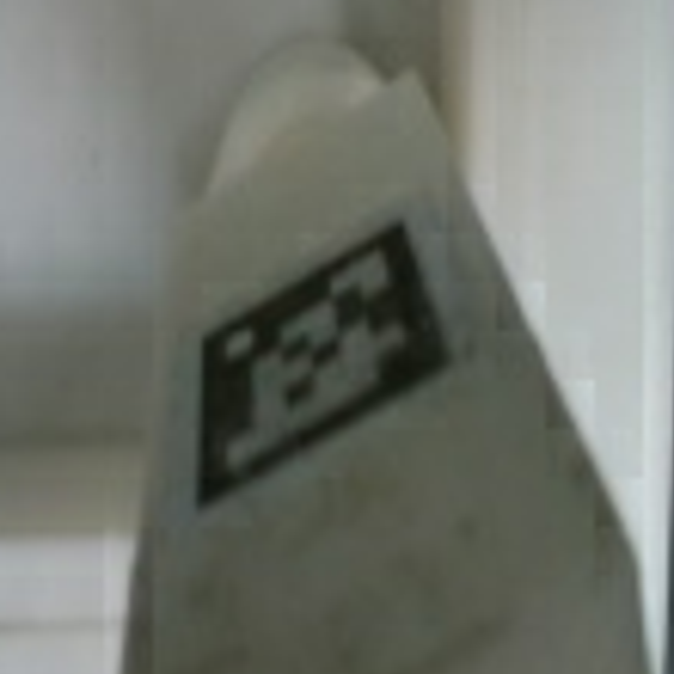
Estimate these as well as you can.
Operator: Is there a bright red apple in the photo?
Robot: No, there is no bright red apple in view.
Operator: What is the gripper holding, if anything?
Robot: No object can be clearly seen being held by a gripper.
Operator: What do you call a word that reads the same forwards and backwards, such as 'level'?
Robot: A word that reads the same in both directions is called a palindrome.
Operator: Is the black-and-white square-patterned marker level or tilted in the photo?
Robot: Tilted
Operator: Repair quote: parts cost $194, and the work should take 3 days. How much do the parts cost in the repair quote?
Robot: $194
Operator: Quick one: depth of the spot at (352, 609)?
Robot: Around 6.2 cm.
